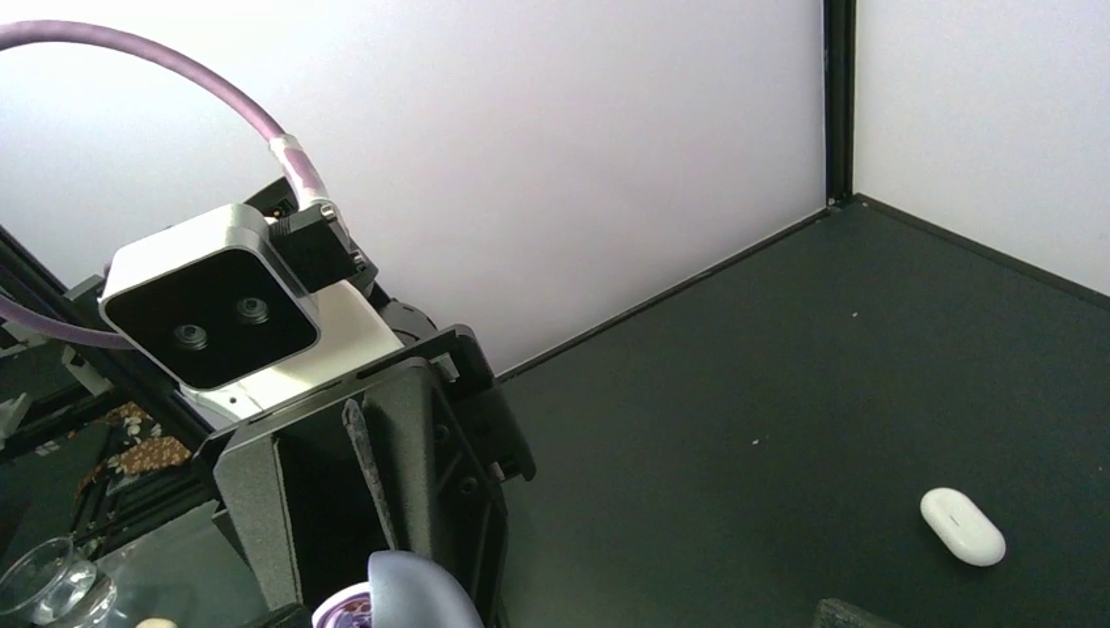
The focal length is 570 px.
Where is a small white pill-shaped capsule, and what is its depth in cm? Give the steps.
Position in the image: (973, 539)
Opposite edges: (945, 543), (980, 510)
Size in the image = √((980 − 945)² + (543 − 510)²) = 48 px
True size ≈ 4.1 cm
Distance from the camera = focal length × true size / size in the image = 570 × 4.1 / 48 = 48.7 cm
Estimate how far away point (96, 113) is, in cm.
55.2
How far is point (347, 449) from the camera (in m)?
0.17
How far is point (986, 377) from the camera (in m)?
0.58
